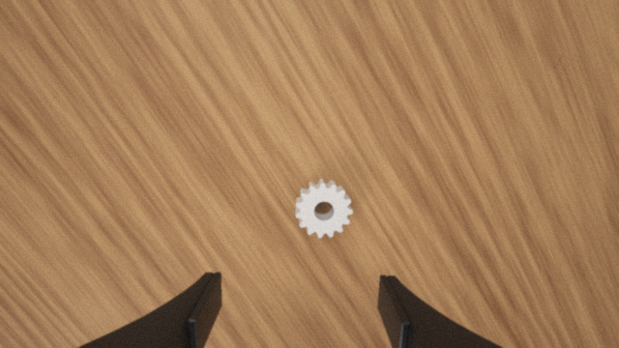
Prompt: What is the depth value of the gear at 329,217, in mm? No need to be exact.
Response: approximately 191 mm

Prompt: Operator question: how far should I jog the arm left/right and up/down to center on the gear at 329,217, in mm? No need to be exact.
Response: right by 17 mm and up by 4 mm

Prompt: Quick check: fingertips to the point at 588,287, along the approach axis, how far, in mm? No need to be exact.
Response: approximately 87 mm

